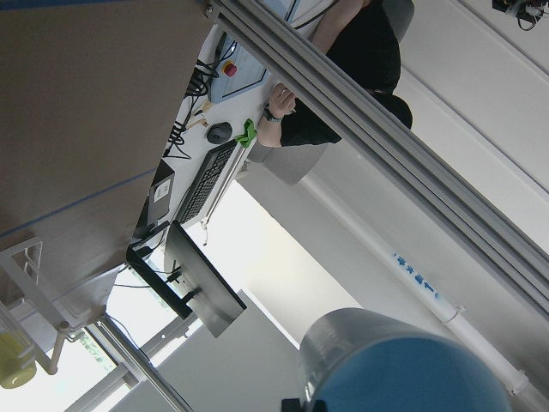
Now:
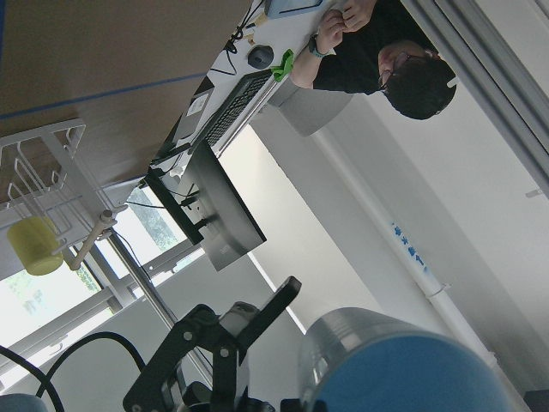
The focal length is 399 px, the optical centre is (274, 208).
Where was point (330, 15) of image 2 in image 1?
[276, 85]
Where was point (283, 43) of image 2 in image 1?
[239, 116]
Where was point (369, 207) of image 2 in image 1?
[368, 242]
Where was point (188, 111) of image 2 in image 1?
[154, 197]
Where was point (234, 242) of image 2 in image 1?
[220, 311]
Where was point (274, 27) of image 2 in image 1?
[224, 107]
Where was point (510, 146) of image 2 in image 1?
[418, 210]
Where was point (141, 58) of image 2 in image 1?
[82, 176]
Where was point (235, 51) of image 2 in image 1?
[182, 142]
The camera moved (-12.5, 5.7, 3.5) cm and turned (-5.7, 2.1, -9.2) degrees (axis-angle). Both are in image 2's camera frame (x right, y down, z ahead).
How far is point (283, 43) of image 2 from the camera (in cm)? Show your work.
In image 1: (239, 116)
Lens distortion: small
With the camera's turn undone = (239, 116) rotated by (5.7, -2.1, 9.2) degrees = (242, 67)
Shift in x = 242 - 283 = -41 px
Pixels from centre = 242 - 274 = -32 px
Depth = (focal length × move right - pixels from centre × move ahead) / shift = (399 × (-12.5) - (-32) × 3.5) / (-41) = (-4987.5 - (-112)) / (-41) = -4875.5 / (-41) = 118.9 cm
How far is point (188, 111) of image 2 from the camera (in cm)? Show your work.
In image 1: (154, 197)
Lens distortion: small
With the camera's turn undone = (154, 197) rotated by (5.7, -2.1, 9.2) degrees = (143, 136)
Shift in x = 143 - 188 = -45 px
Pixels from centre = 143 - 274 = -131 px
Depth = (focal length × move right - pixels from centre × move ahead) / shift = (399 × (-12.5) - (-131) × 3.5) / (-45) = (-4987.5 - (-458.5)) / (-45) = -4529 / (-45) = 100.6 cm
